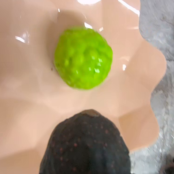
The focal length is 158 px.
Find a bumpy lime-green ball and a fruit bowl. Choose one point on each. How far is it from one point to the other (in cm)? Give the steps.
Bumpy lime-green ball: pixel (83, 59), depth ≈ 15.9 cm
Fruit bowl: pixel (0, 71), depth ≈ 16.9 cm
Difference across the image ≈ 8.9 cm
Depth difference = 16.9 - 15.9 = 1.0 cm
Distance = √(difference across the image² + depth difference²) = √(8.9² + 1.0²) = 9.0 cm
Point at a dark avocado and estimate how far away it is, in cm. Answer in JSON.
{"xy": [83, 156], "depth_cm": 7.5}
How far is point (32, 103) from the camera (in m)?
0.197
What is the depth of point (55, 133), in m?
0.090
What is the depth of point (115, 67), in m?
0.232
